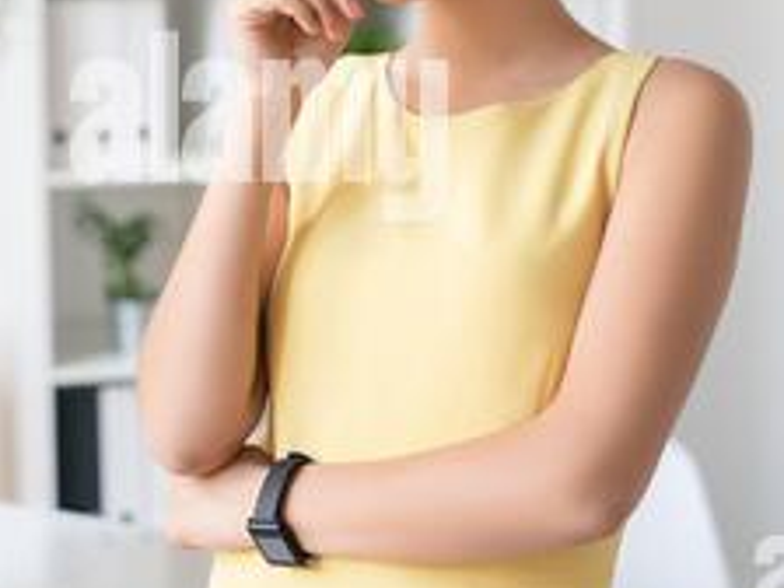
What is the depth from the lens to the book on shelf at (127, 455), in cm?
336.1
